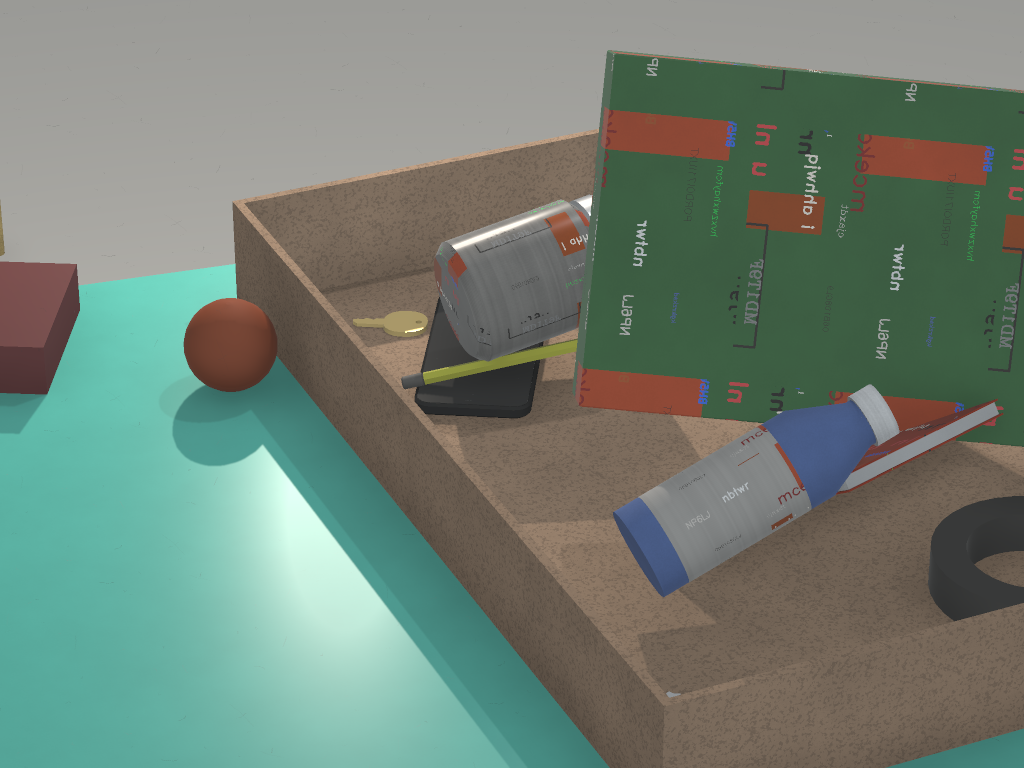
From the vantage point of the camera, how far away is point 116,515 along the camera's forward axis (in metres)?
1.918

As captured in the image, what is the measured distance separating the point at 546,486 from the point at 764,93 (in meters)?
0.273

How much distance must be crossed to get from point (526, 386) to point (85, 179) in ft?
6.336

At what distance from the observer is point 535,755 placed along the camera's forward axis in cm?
171.6

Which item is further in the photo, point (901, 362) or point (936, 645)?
point (901, 362)

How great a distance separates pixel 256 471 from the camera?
1.960m

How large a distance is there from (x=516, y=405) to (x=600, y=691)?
34.1 cm

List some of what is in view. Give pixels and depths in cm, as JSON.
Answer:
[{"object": "ball", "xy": [230, 344], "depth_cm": 200.5}, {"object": "pencil", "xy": [489, 365], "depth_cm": 201.8}]

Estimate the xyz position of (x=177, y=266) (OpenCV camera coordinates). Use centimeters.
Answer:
(-36.7, -12.9, 368.5)

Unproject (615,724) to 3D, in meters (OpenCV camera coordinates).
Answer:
(0.052, 0.171, 1.687)

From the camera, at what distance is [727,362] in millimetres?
1839

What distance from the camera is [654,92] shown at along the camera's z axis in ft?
5.960

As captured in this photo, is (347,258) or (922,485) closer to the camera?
(922,485)

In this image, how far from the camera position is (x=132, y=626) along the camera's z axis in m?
1.819

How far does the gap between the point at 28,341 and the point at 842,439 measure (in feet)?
1.807

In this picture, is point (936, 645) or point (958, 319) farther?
point (958, 319)

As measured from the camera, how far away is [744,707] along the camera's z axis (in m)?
1.646

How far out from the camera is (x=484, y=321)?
1987 mm
